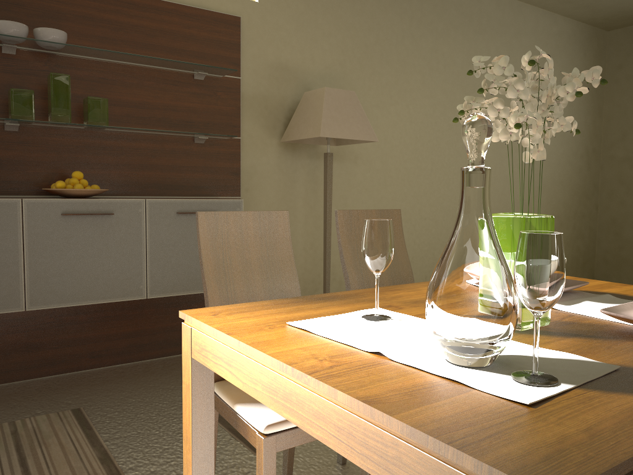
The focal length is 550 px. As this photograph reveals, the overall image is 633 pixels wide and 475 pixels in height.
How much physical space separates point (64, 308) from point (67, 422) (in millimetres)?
843

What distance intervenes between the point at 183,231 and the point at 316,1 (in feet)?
6.80

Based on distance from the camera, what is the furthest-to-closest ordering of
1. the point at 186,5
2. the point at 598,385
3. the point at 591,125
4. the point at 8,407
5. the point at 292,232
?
the point at 591,125
the point at 292,232
the point at 186,5
the point at 8,407
the point at 598,385

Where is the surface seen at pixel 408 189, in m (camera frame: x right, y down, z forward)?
(0.80, -0.42, 4.76)

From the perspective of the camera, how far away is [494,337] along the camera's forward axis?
884mm

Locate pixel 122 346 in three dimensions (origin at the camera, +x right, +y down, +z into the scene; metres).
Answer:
(-1.20, 0.67, 3.41)

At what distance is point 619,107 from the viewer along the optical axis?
6322 mm

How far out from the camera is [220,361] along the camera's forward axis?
46.4 inches

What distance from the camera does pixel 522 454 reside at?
63 cm

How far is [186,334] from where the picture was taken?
1.33m

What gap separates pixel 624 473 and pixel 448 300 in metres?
0.35

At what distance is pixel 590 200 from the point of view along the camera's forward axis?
6.46 meters

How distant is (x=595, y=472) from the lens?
0.59 m

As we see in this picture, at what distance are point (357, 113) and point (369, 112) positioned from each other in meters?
0.73

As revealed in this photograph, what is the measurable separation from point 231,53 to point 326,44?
0.83m

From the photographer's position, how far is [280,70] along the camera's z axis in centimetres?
395

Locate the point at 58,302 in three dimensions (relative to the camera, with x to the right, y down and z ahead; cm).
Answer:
(-134, 34, 286)

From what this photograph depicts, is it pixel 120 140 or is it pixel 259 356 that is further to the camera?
pixel 120 140

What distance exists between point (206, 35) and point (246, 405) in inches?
108

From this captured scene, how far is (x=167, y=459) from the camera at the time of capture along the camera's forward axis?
2222 mm

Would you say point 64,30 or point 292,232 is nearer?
point 64,30

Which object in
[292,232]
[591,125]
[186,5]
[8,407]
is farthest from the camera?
[591,125]

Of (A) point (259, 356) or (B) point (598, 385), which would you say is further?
(A) point (259, 356)
